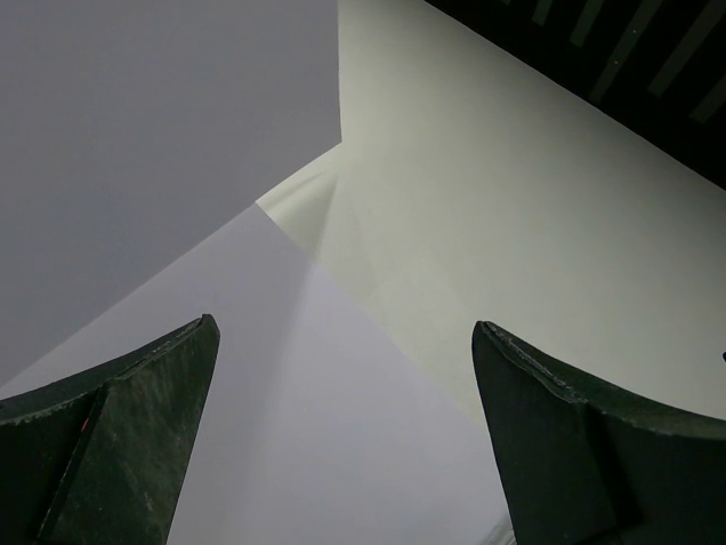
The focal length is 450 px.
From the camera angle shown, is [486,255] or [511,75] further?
[511,75]

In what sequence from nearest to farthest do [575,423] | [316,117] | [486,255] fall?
[575,423] → [316,117] → [486,255]

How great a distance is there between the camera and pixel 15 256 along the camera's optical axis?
32.12 inches

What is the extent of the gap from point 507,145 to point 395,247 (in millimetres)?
563

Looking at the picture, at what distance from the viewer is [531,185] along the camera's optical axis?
55.98 inches

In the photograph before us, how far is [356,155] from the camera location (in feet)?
4.696

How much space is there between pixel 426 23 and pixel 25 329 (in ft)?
5.524

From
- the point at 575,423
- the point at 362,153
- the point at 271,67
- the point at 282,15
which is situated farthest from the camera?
the point at 362,153

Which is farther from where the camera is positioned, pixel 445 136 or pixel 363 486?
pixel 445 136

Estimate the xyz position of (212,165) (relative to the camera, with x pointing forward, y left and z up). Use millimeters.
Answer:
(1012, 341, 244)

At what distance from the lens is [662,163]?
1.491m

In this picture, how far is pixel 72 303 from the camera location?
1001 mm

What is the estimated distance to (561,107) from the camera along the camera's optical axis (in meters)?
1.588

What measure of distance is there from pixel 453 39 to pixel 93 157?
1433 millimetres

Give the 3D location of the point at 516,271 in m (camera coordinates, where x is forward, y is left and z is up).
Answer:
(1.277, -0.439, 0.003)

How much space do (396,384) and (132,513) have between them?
1014 mm

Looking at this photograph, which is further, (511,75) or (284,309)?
(511,75)

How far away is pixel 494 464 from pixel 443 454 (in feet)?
0.400

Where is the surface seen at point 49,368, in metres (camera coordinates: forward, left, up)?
(1.040, 0.740, -0.227)

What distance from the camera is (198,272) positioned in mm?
1156

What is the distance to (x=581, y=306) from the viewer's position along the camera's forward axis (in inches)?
48.68

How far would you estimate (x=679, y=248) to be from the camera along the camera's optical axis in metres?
1.342
